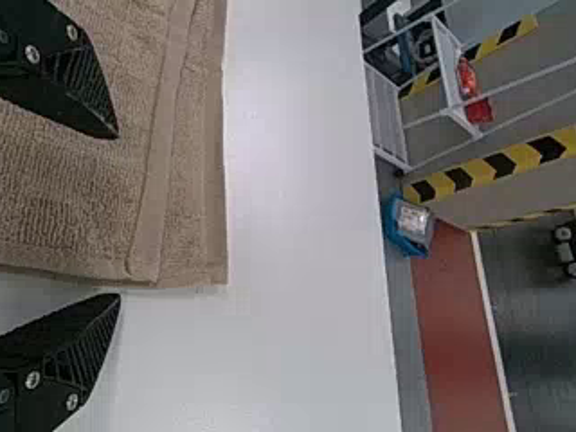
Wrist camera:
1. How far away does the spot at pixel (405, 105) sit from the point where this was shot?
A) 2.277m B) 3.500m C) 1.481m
A
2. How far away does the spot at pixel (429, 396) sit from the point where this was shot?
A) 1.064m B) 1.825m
B
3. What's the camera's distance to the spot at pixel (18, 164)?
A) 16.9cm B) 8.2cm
A
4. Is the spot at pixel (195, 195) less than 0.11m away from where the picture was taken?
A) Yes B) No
B
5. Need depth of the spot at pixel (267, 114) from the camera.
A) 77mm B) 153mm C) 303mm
C
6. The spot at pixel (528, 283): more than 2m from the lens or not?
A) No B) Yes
B
